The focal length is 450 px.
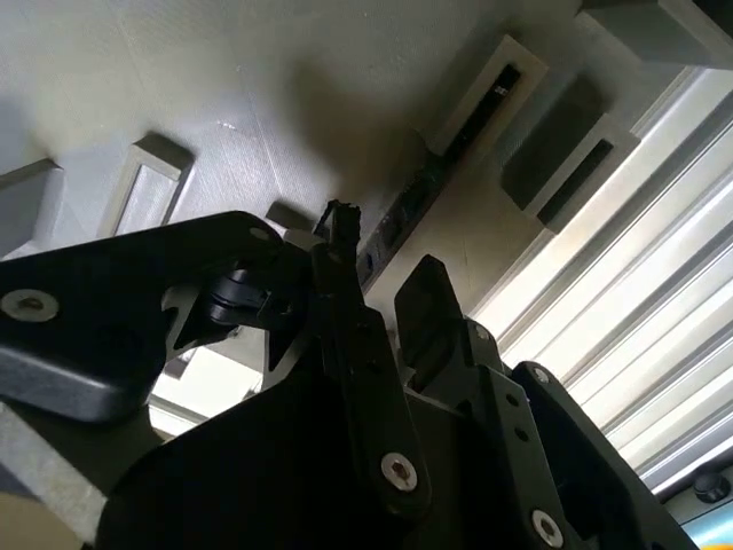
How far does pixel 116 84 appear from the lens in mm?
143

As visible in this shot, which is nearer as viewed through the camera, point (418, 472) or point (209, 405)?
point (418, 472)

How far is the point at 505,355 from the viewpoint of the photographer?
20.4 cm

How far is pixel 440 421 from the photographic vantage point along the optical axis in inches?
3.33

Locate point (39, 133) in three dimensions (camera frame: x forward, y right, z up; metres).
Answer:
(0.150, -0.109, 0.047)

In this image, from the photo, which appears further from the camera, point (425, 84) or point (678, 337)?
point (678, 337)

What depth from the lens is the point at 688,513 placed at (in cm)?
23.0

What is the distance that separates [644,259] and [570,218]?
63 mm

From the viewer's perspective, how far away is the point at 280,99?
145 millimetres

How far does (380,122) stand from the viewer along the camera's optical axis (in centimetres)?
14.9

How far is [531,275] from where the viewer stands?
18.5 cm

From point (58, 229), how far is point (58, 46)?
6.4 cm

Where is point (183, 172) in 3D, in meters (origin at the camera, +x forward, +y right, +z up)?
(0.150, -0.060, 0.034)

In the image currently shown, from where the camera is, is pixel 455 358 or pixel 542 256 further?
pixel 542 256

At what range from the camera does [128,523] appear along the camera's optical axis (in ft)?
0.16

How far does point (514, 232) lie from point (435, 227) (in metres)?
0.03

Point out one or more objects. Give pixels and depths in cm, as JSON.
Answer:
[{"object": "ram", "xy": [415, 198], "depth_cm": 14.6}]

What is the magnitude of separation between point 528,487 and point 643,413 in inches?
7.58
